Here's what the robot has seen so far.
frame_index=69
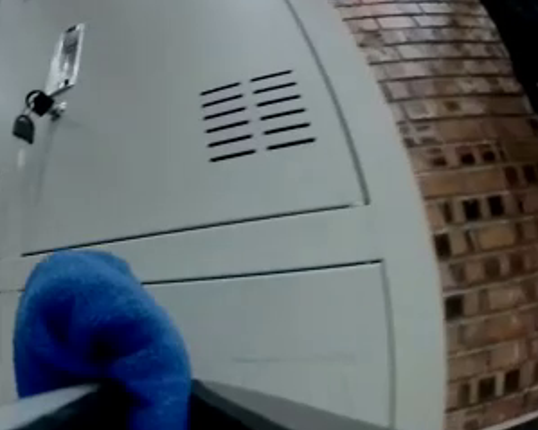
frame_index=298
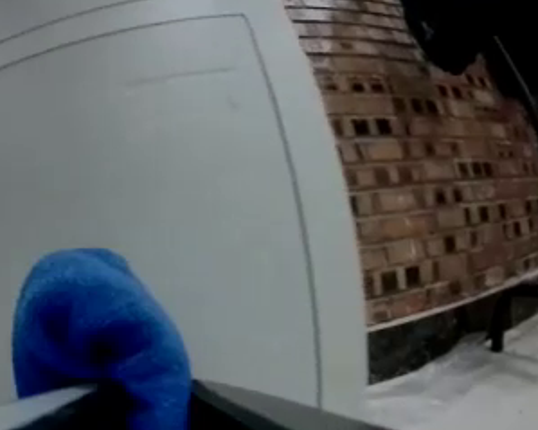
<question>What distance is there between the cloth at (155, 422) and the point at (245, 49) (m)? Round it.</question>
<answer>About 0.20 meters.</answer>
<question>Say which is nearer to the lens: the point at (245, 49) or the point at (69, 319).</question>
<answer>The point at (69, 319).</answer>
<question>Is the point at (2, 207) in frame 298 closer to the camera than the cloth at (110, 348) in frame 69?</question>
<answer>No.</answer>
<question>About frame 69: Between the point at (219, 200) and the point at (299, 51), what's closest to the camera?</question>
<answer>The point at (219, 200).</answer>
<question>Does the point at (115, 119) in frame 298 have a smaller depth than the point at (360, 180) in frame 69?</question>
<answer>Yes.</answer>
